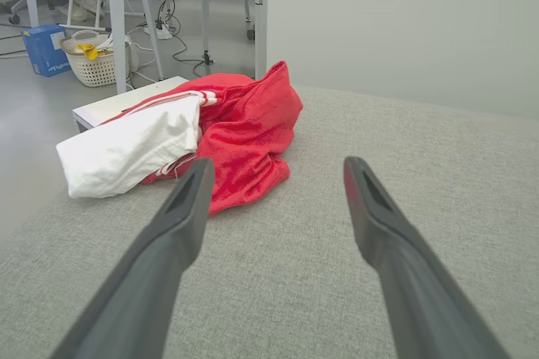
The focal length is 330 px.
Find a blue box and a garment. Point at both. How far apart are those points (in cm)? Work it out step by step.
Blue box: at (43, 36), depth ≈ 125.9 cm
Garment: at (249, 118), depth ≈ 27.0 cm
Gap across the image ≈ 94.5 cm
Depth gap = 125.9 - 27.0 = 98.9 cm
Distance = √(gap across the image² + depth gap²) = √(94.5² + 98.9²) = 136.8 cm
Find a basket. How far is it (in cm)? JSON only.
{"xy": [94, 72], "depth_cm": 119.4}
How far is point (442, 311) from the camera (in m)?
0.061
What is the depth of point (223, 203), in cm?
25.1
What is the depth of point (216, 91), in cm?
28.6
